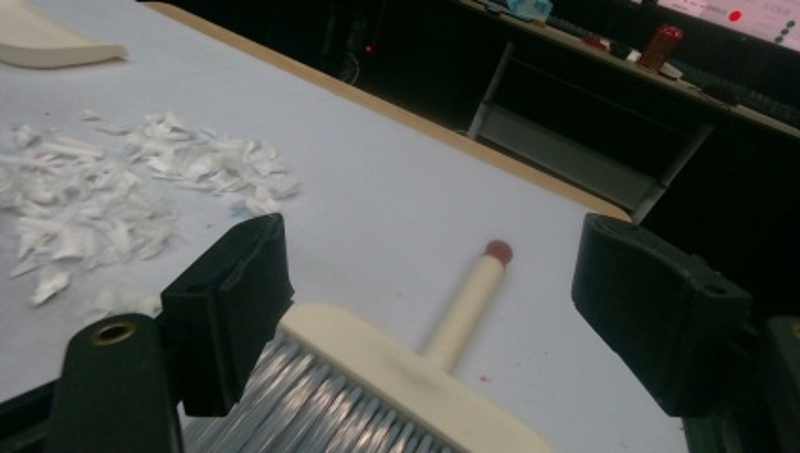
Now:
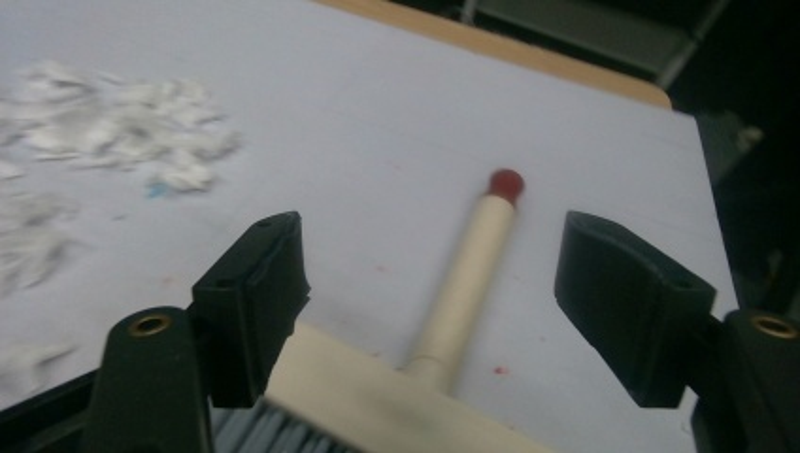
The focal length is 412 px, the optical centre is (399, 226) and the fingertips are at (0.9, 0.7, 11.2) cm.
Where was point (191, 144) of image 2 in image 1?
[266, 185]
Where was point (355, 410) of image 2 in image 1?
[374, 363]
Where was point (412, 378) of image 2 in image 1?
[423, 358]
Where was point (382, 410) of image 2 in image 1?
[397, 370]
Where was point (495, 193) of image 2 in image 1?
[491, 254]
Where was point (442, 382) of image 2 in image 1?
[445, 366]
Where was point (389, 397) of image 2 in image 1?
[405, 365]
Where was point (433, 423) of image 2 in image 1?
[437, 388]
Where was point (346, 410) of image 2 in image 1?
[366, 360]
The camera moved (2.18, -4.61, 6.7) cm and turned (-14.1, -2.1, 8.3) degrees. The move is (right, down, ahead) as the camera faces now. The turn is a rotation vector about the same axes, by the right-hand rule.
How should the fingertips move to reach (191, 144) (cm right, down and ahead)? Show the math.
Same point in image 1: (266, 185)
Lens distortion: small
Without the rotation = (266, 185) rotated by (14.1, 2.1, -8.3) degrees = (264, 99)
Shift in x = 264 − 191 = 73 px
Pixels from centre = 264 − 399 = -135 px
Depth = (focal length × move right − pixels from centre × move ahead) ÷ shift = (412 × 2.18 − (-135) × 6.7) ÷ 73 = (898.16 − (-904.5)) ÷ 73 = 1802.66 ÷ 73 = 24.7 cm
Right of the camera = (x − centre x) × depth ÷ focal length = (191 − 399) × 24.7 ÷ 412 = -12.5 cm
Down from the camera = (y − centre y) × depth ÷ focal length = (144 − 226) × 24.7 ÷ 412 = -4.9 cm
From the fingertips = (right, down, depth) − fingertips = (-12.5, -4.9, 24.7) − (0.9, 0.7, 11.2) = (-13.4, -5.6, 13.5) cm
Is that point where the fingertips would close? no
